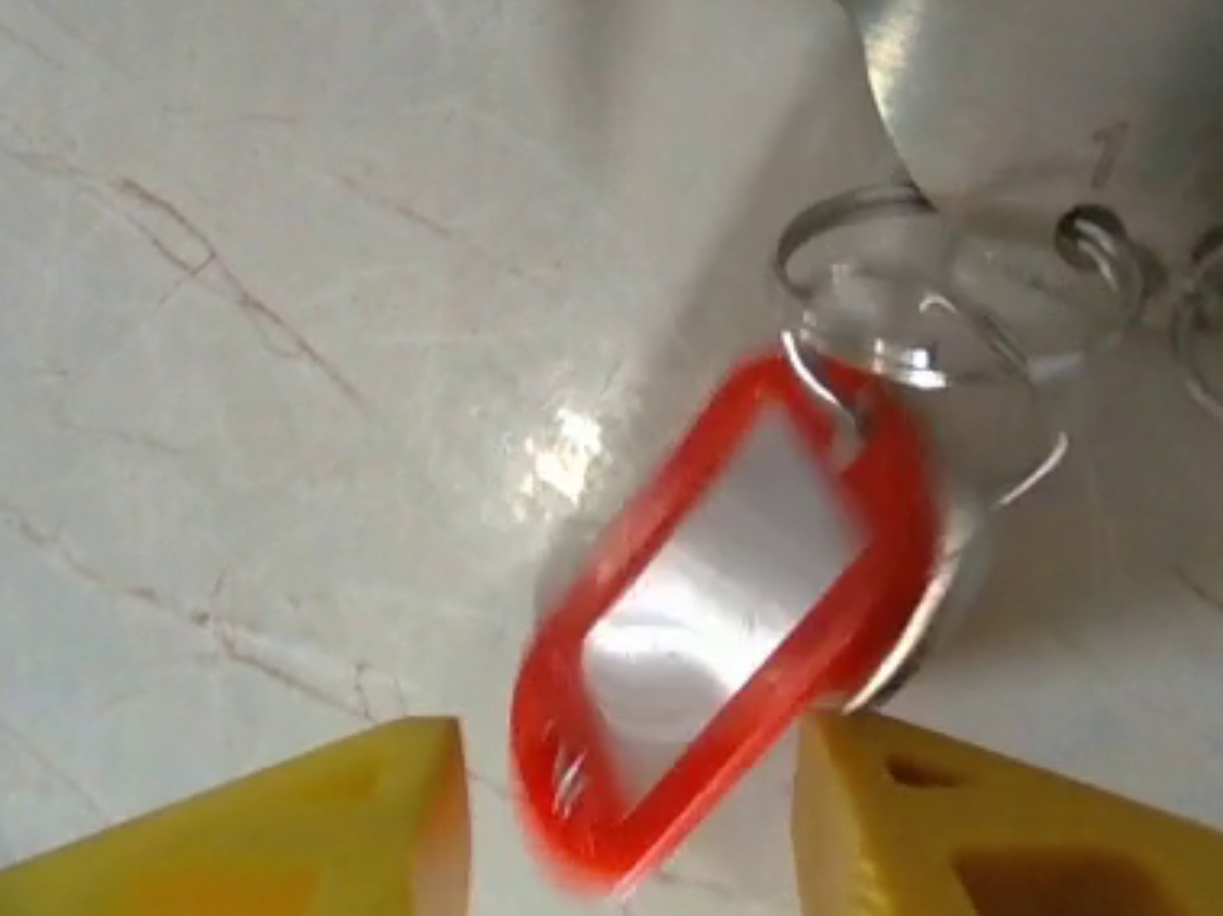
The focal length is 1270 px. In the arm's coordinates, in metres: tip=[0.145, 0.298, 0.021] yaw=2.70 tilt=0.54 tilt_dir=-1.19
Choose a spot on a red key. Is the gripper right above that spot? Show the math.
Red key: at (721, 611)
Spot straight below the gripper: (658, 752)
Gap right in the image ~ 0.004 m
Gap up in the image ~ 0.012 m
Image right, in the arm's axes = (cos(yaw), sin(yaw)) = (cos(2.70), sin(2.70)) = (-0.904, 0.427)
Image up, in the arm's axes = (-sin(yaw), cos(yaw)) = (-0.427, -0.904)
Move = gap right * image right + gap up * image up = 0.004 * (-0.904, 0.427) + 0.012 * (-0.427, -0.904) = (-0.009, -0.009) m
Target = tip + move = (0.145, 0.298) + (-0.009, -0.009) = (0.136, 0.289) m
Length of the move = sqrt((-0.009)**2 + (-0.009)**2) = 0.013 m
Lined up (within 0.02 m)? 0.013 < 0.02, so yes
